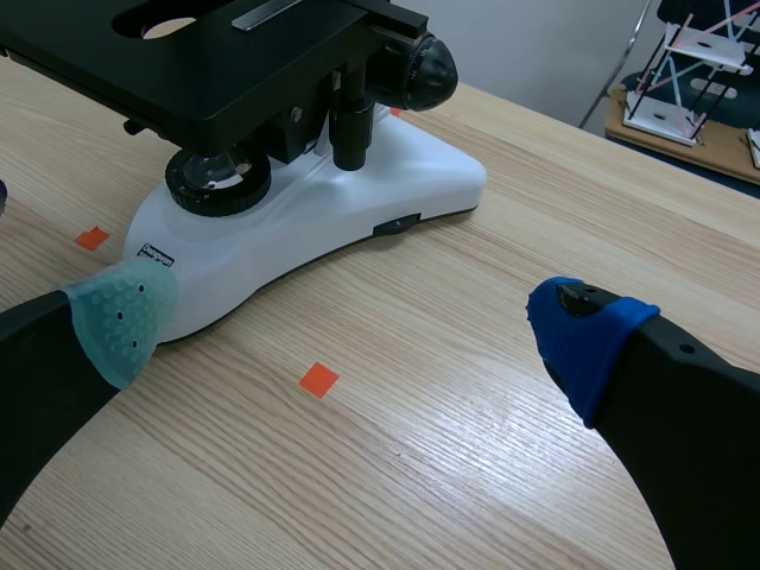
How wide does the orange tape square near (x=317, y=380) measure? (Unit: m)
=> 0.020m wide.
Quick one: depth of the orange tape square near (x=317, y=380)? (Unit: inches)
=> 12.2in, roughly.
